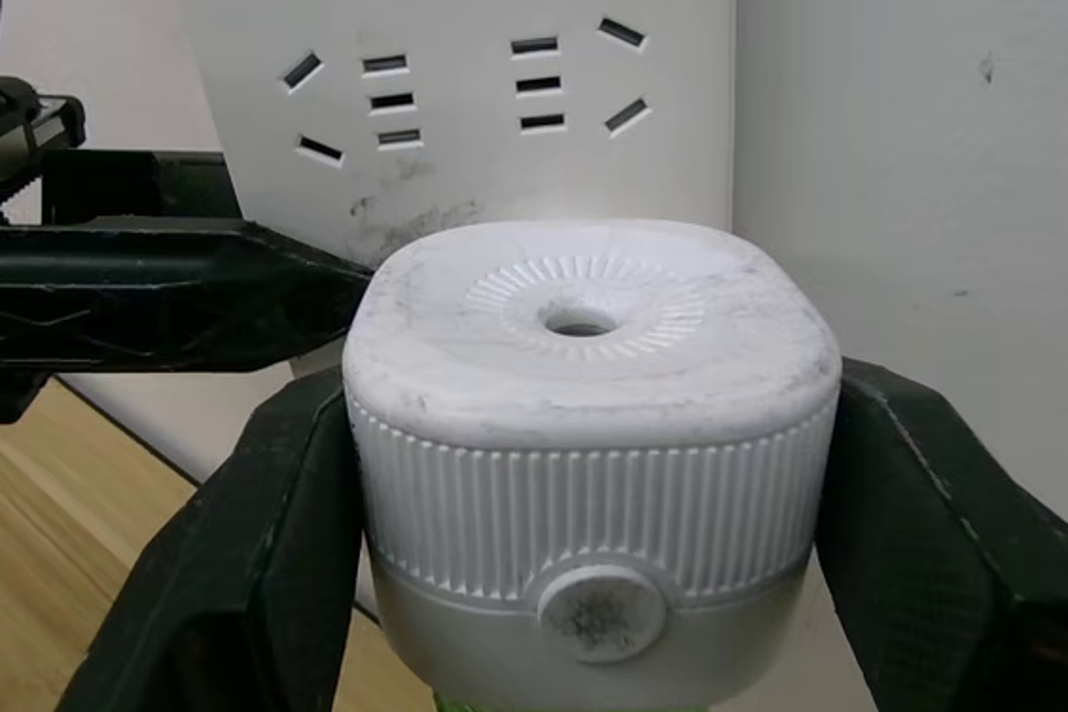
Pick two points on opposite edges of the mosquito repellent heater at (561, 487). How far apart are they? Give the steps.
Actual size ≈ 4.9 cm
Endpoints: (362, 487), (822, 487)
Size in the image = 822 − 362 = 460 px
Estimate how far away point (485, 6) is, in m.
0.106
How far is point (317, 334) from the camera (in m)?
0.124
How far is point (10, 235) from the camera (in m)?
0.119
